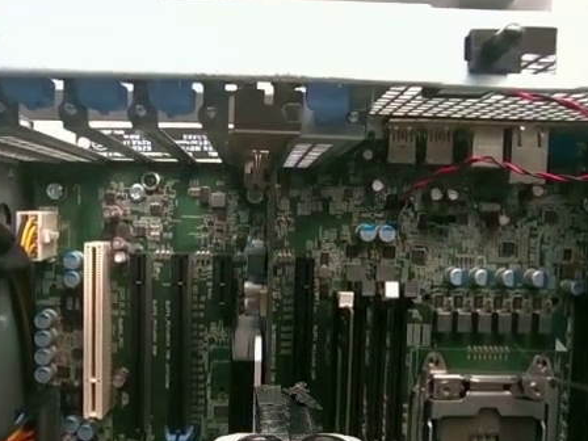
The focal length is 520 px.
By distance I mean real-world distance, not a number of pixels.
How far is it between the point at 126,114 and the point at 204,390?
16.1cm

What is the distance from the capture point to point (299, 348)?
25.8cm

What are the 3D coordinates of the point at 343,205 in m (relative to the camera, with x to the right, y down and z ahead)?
(0.024, -0.007, 0.262)

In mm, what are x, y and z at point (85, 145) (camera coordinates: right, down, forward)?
(-82, -30, 199)

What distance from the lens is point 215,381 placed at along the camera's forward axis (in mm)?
257

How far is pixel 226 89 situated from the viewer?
0.489ft

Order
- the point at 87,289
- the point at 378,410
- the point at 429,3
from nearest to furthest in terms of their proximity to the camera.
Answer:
the point at 87,289 < the point at 378,410 < the point at 429,3

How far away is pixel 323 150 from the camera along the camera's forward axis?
18.5cm

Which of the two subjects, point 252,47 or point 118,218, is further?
point 118,218

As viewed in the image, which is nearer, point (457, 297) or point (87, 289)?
point (87, 289)

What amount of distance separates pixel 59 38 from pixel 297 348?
0.19 meters

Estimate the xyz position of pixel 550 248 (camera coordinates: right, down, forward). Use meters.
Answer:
(0.130, 0.015, 0.270)

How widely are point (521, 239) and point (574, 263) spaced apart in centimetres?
3.0

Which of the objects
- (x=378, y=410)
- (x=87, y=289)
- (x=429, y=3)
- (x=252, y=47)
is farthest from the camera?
(x=429, y=3)

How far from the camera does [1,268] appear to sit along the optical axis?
196 millimetres

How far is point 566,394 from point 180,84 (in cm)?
25.1

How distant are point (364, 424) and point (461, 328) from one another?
6.9cm

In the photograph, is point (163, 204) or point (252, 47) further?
point (163, 204)

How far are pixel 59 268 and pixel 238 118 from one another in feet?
0.51

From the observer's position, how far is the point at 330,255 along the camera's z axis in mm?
262

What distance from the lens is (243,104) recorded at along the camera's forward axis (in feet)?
0.48

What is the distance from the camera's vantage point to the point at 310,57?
0.11 meters

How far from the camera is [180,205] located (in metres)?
0.26
